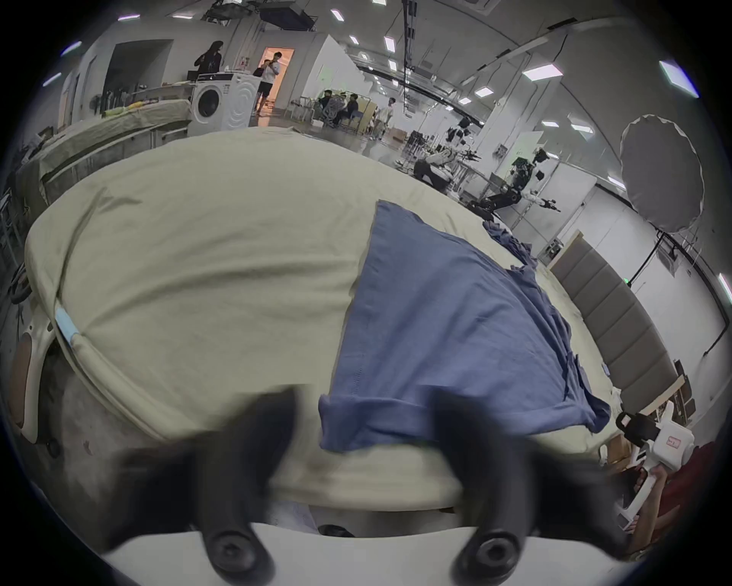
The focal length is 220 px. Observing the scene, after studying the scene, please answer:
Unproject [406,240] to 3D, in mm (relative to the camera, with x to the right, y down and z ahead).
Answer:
(70, -92, 364)

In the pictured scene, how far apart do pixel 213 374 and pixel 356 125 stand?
7651 mm

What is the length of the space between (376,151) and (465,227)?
506.3 cm

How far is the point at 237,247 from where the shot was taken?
208 mm

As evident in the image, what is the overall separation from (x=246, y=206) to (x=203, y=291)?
0.165 m

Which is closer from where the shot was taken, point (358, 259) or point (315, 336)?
point (315, 336)

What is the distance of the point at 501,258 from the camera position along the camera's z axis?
2.102 feet

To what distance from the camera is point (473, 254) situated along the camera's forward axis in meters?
0.405

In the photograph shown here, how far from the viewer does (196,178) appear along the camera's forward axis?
0.879 ft

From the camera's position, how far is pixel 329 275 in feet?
0.776

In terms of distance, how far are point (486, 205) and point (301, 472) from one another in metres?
3.109

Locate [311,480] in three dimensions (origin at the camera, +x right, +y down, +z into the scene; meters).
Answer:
(-0.035, 0.120, 0.103)

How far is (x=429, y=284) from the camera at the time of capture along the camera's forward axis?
0.851 feet

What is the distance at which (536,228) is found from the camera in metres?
2.531

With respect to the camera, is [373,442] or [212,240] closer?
[373,442]

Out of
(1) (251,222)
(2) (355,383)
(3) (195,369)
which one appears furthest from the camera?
(1) (251,222)

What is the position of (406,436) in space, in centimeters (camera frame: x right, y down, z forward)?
(2.7, 9.5, 12.3)

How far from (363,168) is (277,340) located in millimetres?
730

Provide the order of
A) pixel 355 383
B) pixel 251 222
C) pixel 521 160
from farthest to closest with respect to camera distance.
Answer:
1. pixel 521 160
2. pixel 251 222
3. pixel 355 383

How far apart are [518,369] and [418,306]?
145 mm

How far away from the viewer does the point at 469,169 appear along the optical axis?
325.8 centimetres

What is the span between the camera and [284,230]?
260 millimetres

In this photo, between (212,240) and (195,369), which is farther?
(212,240)
